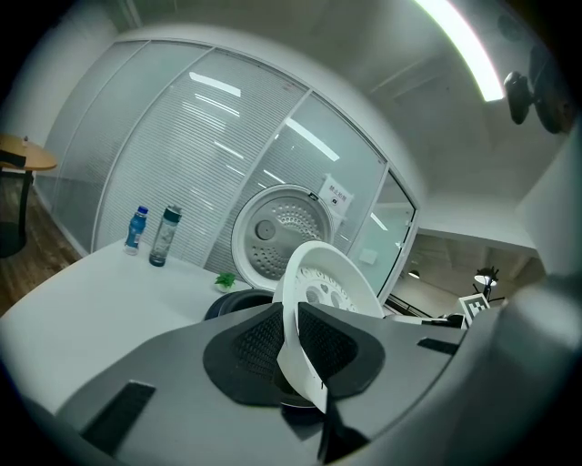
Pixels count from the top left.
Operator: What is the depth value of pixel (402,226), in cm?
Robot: 161.2 cm.
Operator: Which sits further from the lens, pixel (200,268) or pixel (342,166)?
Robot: Pixel (342,166).
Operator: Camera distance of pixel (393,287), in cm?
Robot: 157.3 cm.
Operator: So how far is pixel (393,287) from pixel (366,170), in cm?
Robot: 156.7 cm.
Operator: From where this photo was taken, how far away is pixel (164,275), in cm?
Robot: 41.4 cm.
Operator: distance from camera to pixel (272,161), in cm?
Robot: 94.0 cm.
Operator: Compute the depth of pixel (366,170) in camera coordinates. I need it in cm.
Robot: 120.1 cm.
